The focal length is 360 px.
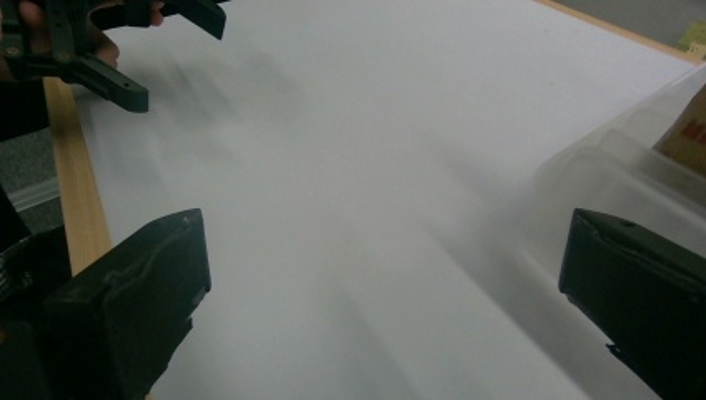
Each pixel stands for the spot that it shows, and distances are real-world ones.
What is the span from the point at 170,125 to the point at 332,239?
180 mm

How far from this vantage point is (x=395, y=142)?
28.4cm

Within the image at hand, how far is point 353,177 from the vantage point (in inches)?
10.36

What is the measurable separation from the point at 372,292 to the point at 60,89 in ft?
1.138

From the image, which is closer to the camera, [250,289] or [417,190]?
[250,289]

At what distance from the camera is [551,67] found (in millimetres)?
344

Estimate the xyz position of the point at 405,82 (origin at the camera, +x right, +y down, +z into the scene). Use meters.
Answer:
(0.049, -0.108, 0.334)

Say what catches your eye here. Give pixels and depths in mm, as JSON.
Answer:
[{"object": "packet", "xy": [686, 132], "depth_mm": 173}]

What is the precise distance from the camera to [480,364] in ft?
0.596

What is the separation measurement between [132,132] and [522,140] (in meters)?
0.315

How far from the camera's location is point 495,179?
0.848 feet

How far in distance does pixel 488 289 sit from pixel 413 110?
16.4 cm

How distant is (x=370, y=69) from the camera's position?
34.8 centimetres

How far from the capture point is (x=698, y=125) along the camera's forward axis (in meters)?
0.169

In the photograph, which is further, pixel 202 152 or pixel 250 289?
pixel 202 152

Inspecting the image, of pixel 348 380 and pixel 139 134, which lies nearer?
pixel 348 380

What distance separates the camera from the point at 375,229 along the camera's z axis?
0.769 ft

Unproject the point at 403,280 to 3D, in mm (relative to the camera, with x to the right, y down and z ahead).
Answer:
(30, 47, 211)
